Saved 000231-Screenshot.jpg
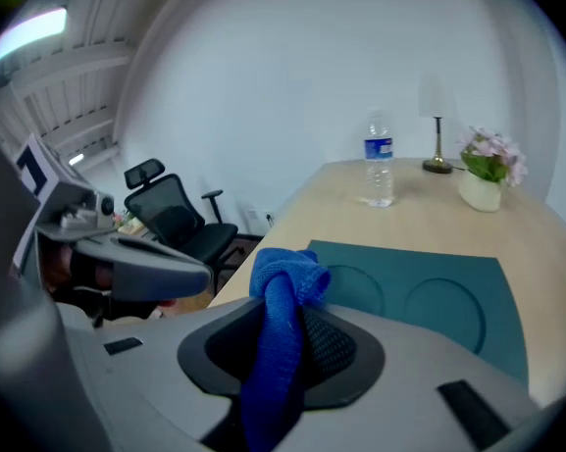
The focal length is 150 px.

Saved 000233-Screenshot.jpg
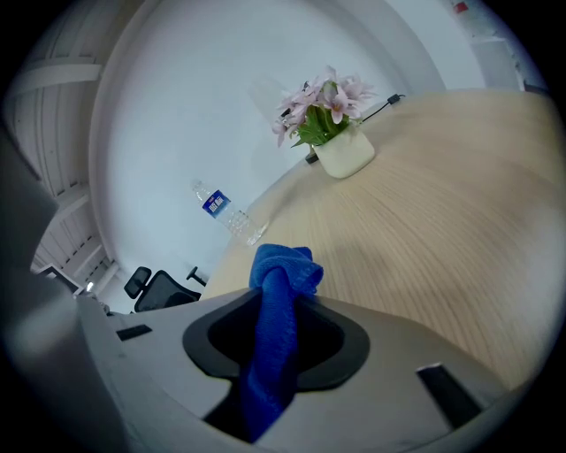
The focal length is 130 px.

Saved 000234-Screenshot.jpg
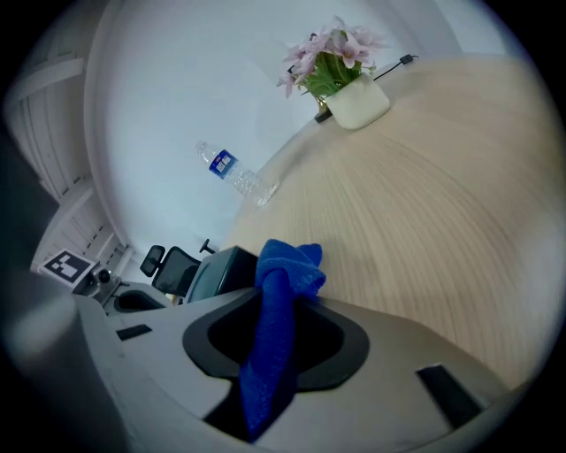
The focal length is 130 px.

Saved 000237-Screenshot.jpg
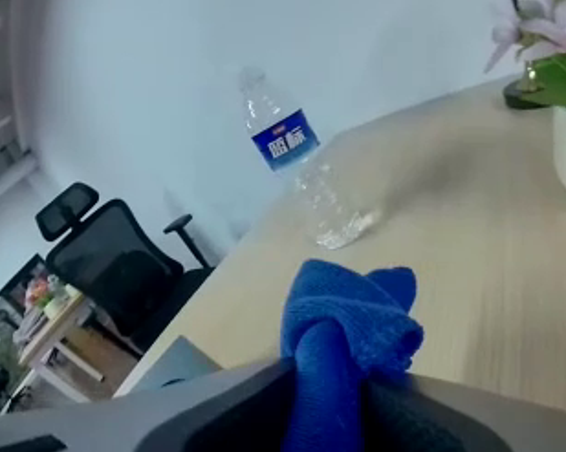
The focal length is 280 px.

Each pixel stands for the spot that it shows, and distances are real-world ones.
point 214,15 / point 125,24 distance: 0.559 metres
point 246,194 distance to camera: 1.293 metres
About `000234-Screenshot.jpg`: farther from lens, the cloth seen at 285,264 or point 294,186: point 294,186
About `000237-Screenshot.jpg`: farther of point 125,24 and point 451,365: point 125,24
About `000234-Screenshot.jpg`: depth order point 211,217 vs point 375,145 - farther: point 211,217
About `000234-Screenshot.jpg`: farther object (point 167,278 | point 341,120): point 167,278
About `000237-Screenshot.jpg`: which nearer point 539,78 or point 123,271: point 539,78
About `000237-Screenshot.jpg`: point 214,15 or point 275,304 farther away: point 214,15
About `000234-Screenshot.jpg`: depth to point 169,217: 1.323 metres
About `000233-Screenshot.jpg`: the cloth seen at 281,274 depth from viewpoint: 0.097 metres
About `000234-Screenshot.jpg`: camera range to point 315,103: 0.532 metres
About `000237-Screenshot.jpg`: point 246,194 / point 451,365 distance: 1.205 metres
